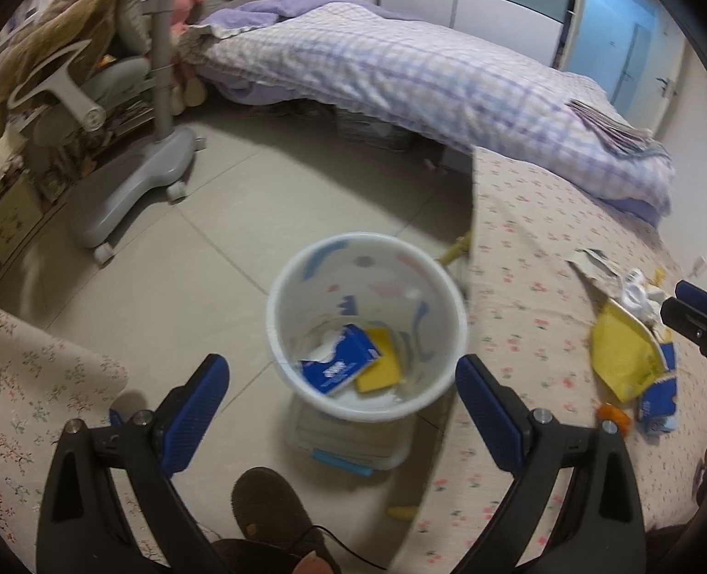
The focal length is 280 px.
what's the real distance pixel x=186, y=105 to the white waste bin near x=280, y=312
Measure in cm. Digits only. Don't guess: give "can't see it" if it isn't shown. 135.9
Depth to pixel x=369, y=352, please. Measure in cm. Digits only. 36.0
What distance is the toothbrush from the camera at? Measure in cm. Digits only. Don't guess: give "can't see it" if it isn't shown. can't see it
